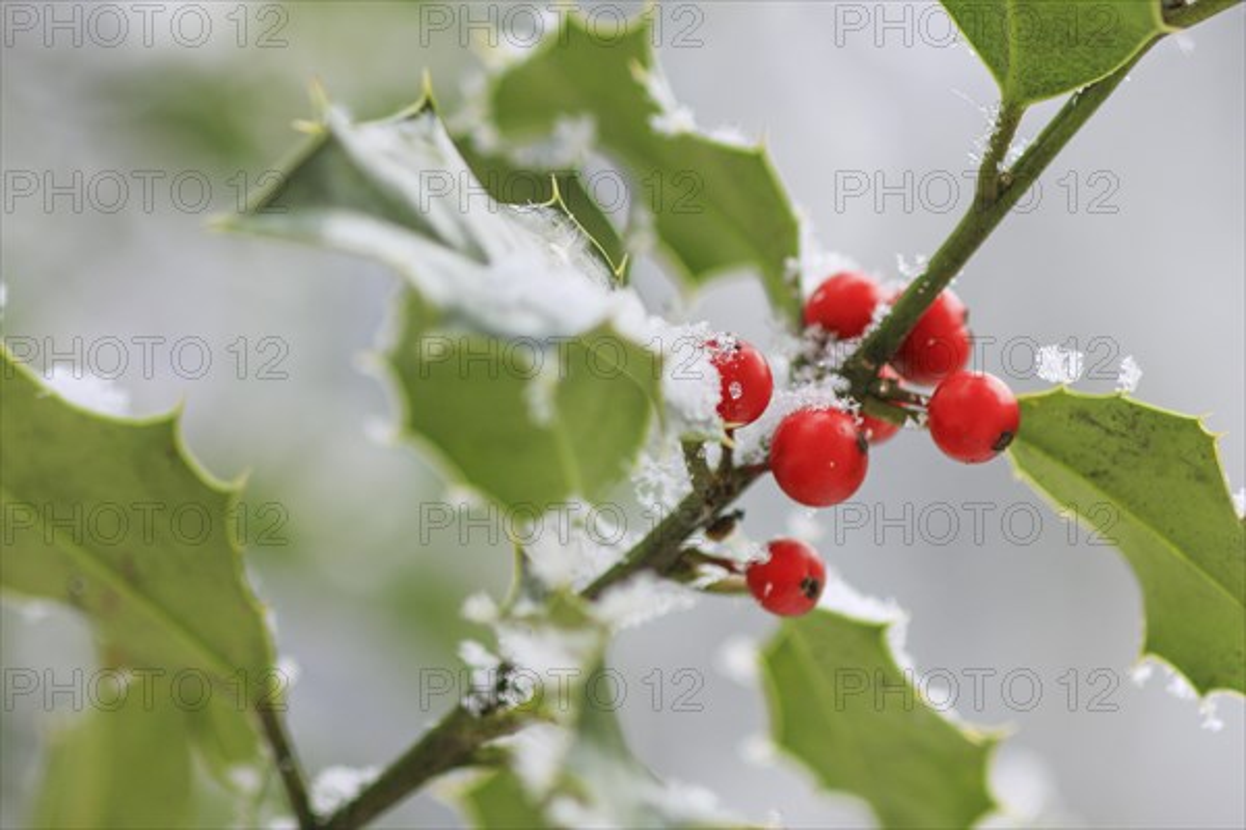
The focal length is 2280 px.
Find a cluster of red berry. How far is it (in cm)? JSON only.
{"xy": [848, 438], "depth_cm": 19.6}
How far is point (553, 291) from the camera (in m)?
0.166
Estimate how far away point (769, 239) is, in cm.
22.7
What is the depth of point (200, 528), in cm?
21.4
